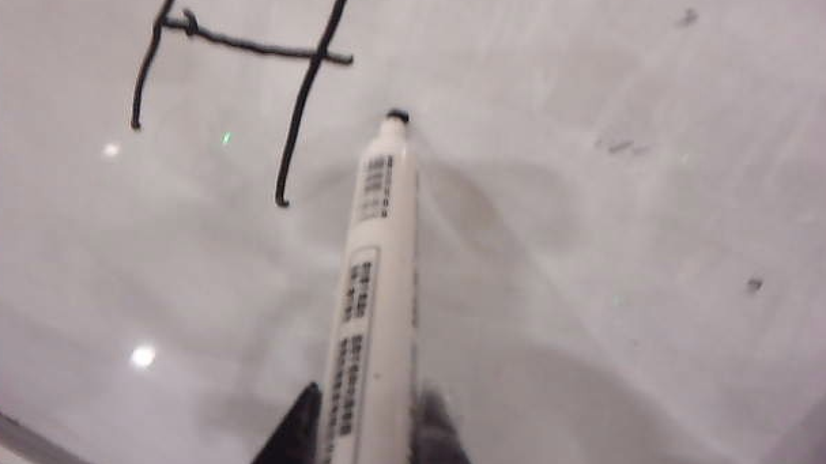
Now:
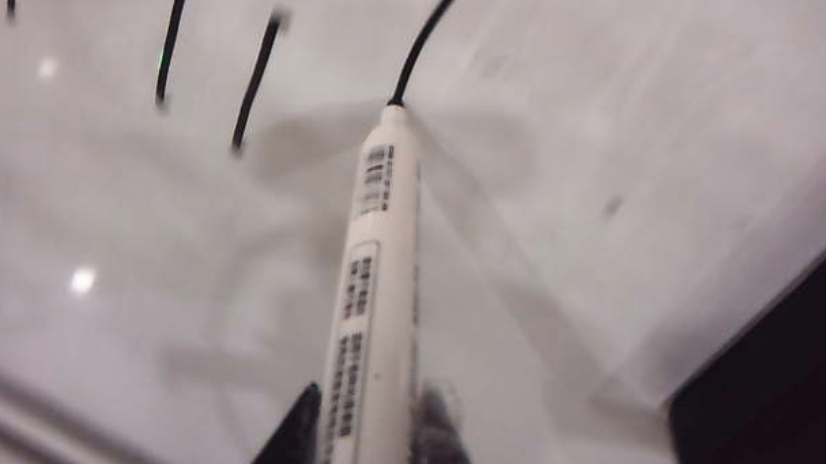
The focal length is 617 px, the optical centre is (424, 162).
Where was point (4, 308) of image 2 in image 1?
[115, 404]
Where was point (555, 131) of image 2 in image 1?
[685, 212]
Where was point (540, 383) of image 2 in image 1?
out of view
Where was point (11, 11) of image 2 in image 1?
[135, 123]
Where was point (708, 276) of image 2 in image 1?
out of view
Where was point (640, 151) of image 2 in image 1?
[778, 229]
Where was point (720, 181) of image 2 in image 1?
out of view
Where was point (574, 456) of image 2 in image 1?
out of view
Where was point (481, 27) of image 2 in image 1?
[602, 115]
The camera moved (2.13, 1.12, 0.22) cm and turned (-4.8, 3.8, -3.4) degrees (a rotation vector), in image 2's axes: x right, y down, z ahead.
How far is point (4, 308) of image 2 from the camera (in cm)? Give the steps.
Same point in image 1: (115, 404)
Lens distortion: small
With the camera's turn undone = (115, 404) rotated by (4.8, -3.8, 3.4) degrees = (59, 334)
Shift in x = 59 - 4 = 55 px
Pixels from centre = 59 - 424 = -365 px
Depth = (focal length × move right - pixels from centre × move ahead) / shift = (617 × 2.13 - (-365) × 0.22) / 55 = (1314.21 - (-80.3)) / 55 = 1394.51 / 55 = 25.4 cm
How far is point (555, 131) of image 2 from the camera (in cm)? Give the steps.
Same point in image 1: (685, 212)
Lens distortion: small
With the camera's turn undone = (685, 212) rotated by (4.8, -3.8, 3.4) degrees = (635, 173)
Shift in x = 635 - 555 = 80 px
Pixels from centre = 635 - 424 = 211 px
Depth = (focal length × move right - pixels from centre × move ahead) / shift = (617 × 2.13 - 211 × 0.22) / 80 = (1314.21 - 46.42) / 80 = 1267.79 / 80 = 15.8 cm
